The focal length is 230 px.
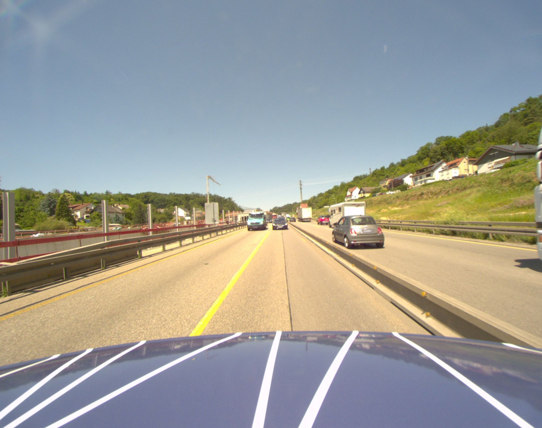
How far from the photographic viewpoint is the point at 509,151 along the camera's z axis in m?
59.4

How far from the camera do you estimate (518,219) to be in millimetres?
12835

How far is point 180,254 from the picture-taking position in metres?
11.3

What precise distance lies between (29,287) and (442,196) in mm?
70267

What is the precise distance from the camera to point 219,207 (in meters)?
22.0

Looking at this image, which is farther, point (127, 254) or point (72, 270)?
point (127, 254)

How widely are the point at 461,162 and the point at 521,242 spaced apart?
90222 mm

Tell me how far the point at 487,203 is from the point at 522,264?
28.5 meters

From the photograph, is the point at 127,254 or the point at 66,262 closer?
the point at 66,262

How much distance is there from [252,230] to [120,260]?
20.8 meters

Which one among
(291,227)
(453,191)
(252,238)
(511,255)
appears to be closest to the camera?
(511,255)

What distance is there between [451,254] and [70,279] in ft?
41.5

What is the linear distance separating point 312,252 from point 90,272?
8.11 m

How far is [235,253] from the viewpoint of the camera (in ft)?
35.2

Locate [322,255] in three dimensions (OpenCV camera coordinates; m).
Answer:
(2.16, 1.71, 9.22)

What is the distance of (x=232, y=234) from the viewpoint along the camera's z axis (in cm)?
2260

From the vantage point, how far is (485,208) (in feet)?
74.8

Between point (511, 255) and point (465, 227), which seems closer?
point (511, 255)

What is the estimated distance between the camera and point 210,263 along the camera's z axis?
848 cm

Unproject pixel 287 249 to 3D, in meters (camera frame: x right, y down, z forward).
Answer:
(0.83, 1.76, 11.00)

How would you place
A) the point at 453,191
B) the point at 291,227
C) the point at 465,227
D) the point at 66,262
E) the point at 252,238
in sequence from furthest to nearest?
the point at 453,191 > the point at 291,227 > the point at 252,238 > the point at 465,227 > the point at 66,262

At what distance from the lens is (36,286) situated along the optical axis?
19.6 ft

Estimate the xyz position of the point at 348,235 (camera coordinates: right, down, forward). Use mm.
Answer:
(3237, 880, 9287)
